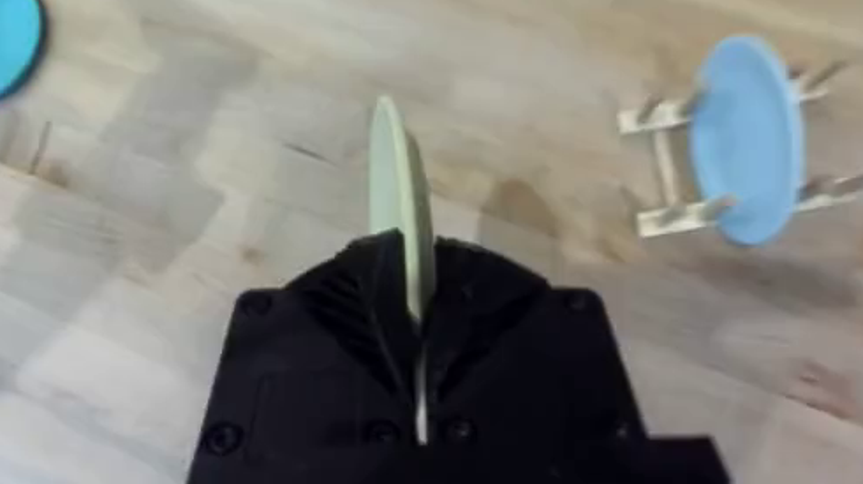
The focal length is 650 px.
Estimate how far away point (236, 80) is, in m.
0.490
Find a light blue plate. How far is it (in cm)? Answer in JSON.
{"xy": [747, 125], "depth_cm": 35.0}
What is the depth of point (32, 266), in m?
0.499
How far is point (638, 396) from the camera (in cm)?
41.2
